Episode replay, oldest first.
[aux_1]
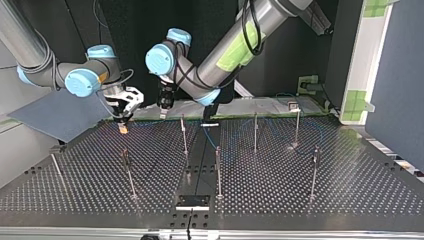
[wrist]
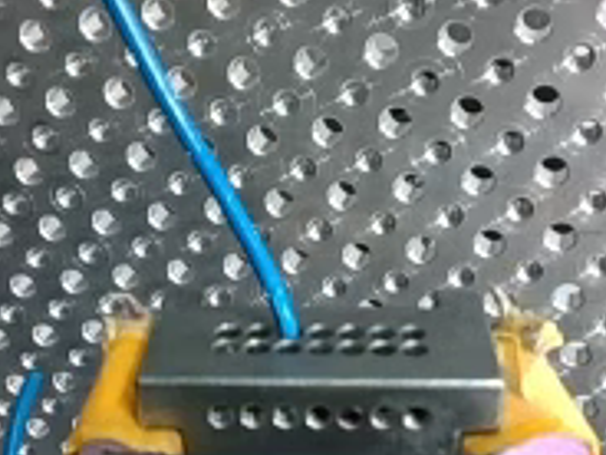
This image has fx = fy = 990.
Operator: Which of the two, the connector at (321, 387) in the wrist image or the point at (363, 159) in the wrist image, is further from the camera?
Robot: The point at (363, 159) in the wrist image
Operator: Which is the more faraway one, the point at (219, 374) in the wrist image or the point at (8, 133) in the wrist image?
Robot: The point at (8, 133) in the wrist image
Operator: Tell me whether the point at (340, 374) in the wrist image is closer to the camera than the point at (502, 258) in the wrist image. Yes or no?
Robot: Yes
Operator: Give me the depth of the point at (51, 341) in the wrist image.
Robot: 34.9 cm
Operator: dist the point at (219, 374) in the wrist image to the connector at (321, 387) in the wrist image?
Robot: 1.2 cm
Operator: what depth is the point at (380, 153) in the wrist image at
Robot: 28.3 cm
